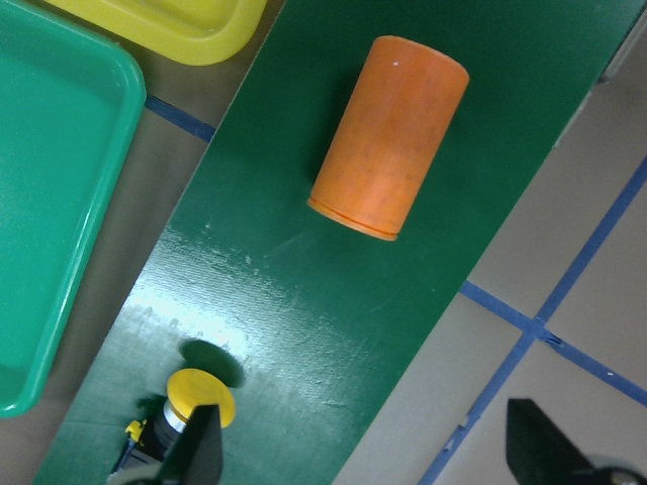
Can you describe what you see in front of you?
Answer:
I see a dark green surface with an orange object and a round yellow-topped object on it. Parts of a green tray and a yellow tray are on one side, and light tiles with blue lines between them are visible around the surface. Dark gripper fingertips show at the bottom edge.
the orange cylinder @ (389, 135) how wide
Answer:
0.046 m
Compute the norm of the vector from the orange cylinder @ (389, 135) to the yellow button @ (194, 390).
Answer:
0.165 m
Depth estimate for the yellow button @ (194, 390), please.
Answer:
0.250 m
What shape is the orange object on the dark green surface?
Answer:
It is a cylinder.
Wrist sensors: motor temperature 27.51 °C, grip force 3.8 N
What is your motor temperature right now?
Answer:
27.51 °C
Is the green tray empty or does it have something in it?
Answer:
The part of the green tray that I can see is empty.
